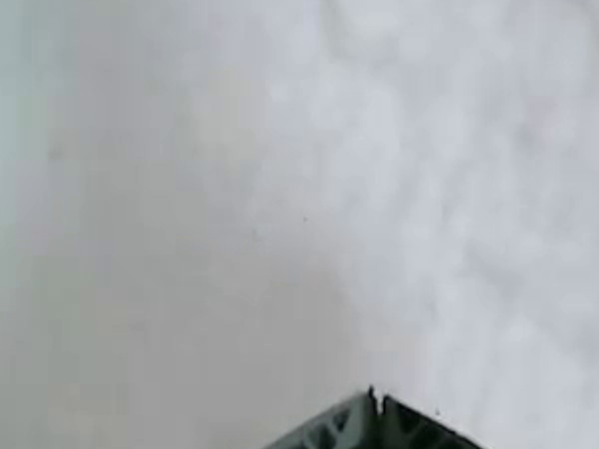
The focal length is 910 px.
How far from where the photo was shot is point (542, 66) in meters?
0.143

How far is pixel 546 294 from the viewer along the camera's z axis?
0.141m

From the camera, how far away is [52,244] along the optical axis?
0.166 meters

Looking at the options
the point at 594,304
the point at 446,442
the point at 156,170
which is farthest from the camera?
the point at 156,170

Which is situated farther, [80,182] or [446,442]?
[80,182]

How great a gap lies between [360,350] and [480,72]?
0.163 feet

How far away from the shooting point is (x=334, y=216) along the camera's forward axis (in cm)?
15.2

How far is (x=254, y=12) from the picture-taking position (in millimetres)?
157

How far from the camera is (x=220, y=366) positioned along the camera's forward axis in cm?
15.6

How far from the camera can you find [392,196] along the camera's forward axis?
0.149 m

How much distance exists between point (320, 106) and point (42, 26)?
0.053m

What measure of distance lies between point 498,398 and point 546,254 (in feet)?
0.080

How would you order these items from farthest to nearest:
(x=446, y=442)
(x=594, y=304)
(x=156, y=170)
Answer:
(x=156, y=170), (x=594, y=304), (x=446, y=442)

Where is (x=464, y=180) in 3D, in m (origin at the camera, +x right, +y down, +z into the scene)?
(0.027, -0.007, 0.146)

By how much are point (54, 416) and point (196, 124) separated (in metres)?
0.056

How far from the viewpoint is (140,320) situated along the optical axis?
0.161m

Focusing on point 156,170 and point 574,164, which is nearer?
point 574,164

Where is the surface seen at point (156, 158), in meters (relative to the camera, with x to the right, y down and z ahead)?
(-0.024, -0.011, 0.161)

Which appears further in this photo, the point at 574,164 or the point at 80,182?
the point at 80,182

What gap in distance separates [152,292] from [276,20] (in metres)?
0.051

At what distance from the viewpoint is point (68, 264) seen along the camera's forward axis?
0.165 meters

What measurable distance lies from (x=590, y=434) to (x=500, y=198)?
0.040m

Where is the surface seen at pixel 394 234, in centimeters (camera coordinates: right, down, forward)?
(1.6, 0.2, 14.9)
